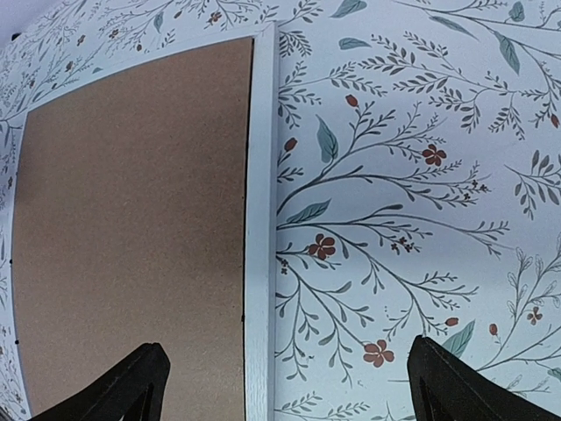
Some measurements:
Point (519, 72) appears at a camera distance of 156 mm.
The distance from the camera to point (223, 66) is 204 mm.
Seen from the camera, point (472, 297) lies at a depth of 151 mm.
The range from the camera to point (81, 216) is 227 mm.
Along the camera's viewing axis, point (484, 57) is 164 mm out.
